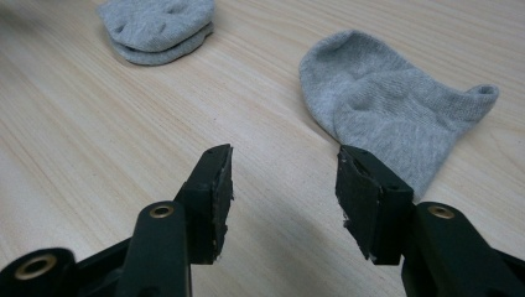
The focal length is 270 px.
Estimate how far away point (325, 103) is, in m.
0.154
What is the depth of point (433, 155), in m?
0.131
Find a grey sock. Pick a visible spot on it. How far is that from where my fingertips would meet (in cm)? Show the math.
Where the fingertips would meet: pixel (283, 164), depth: about 11.2 cm
Grey sock: pixel (386, 110), depth: about 14.7 cm
Forward = object depth - fingertip depth = 14.7 - 11.2 = 3.5 cm
Right of the fingertips: about 6.0 cm
Down from the fingertips: about -2.7 cm
Straight-line distance = sqrt(forward^2 + right^2 + down^2) = sqrt(3.5^2 + 6.0^2 + (-2.7)^2) = 7.5 cm
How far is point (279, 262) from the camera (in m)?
0.117
